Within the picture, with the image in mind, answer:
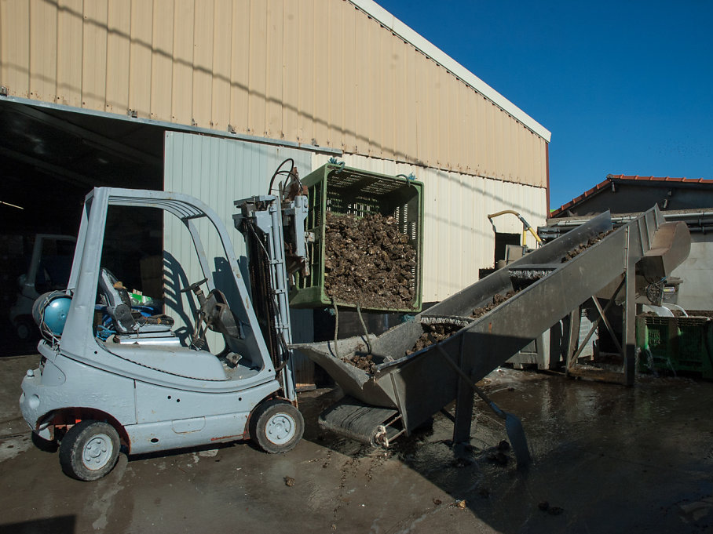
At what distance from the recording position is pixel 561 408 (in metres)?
6.76

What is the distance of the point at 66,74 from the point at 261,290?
10.8 feet

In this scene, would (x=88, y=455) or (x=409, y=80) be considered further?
(x=409, y=80)

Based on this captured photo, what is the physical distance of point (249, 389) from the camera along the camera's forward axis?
4.86m

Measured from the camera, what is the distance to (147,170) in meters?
9.93

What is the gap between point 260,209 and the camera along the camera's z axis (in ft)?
18.1

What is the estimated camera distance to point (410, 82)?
29.3 feet

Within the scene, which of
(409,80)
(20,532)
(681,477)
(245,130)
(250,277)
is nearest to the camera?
(20,532)

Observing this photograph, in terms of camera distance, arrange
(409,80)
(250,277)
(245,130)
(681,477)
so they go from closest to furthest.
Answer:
(681,477)
(250,277)
(245,130)
(409,80)

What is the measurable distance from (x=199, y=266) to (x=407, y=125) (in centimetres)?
433

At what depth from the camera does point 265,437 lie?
4.94m

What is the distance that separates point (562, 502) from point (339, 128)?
6.05 m

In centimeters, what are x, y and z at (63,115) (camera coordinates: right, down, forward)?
(-357, -185, 638)

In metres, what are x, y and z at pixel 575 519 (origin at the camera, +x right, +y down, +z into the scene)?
(1.57, 1.81, 3.65)

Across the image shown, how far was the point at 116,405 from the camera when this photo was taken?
4.24 meters

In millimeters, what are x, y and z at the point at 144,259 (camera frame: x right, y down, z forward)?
(-3679, -124, 9051)

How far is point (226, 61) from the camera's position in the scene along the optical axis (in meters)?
7.02

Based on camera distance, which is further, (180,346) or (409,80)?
(409,80)

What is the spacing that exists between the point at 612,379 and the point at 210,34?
7.92 metres

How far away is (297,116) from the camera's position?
7.66 metres

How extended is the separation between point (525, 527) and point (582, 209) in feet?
51.8

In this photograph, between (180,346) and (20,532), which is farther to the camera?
(180,346)

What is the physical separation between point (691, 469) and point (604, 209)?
45.4ft
